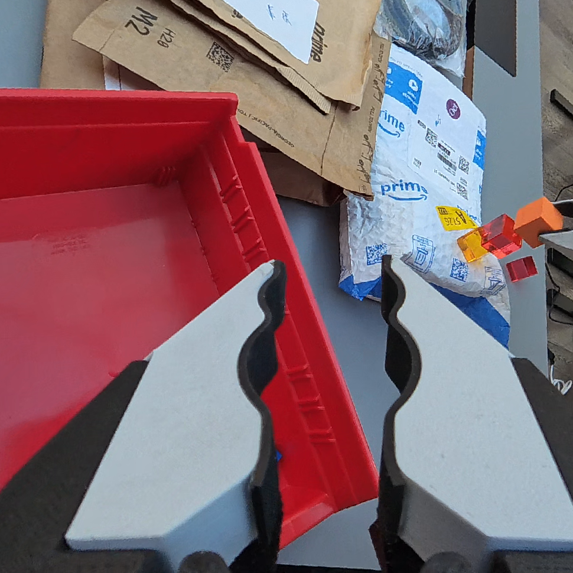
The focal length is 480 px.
The spot at pixel (x=514, y=90) — depth in mm?
Answer: The estimated depth of the spot at pixel (x=514, y=90) from the camera is 713mm.
Please tell me the depth of the spot at pixel (x=521, y=393) as seen from the camera. I need it in mm.
Answer: The distance from the camera to the spot at pixel (x=521, y=393) is 80mm.
What's the camera's distance to the spot at pixel (x=13, y=373) in mm?
Answer: The z-distance from the camera to the spot at pixel (x=13, y=373) is 313mm.
How far does the spot at pixel (x=289, y=402) lie from the point of view of this shot in mm?
Answer: The camera sees the spot at pixel (x=289, y=402) at a depth of 345mm.
What depth would a depth sensor at the camera report for the spot at pixel (x=86, y=556) in mm?
Answer: The distance from the camera to the spot at pixel (x=86, y=556) is 64mm.
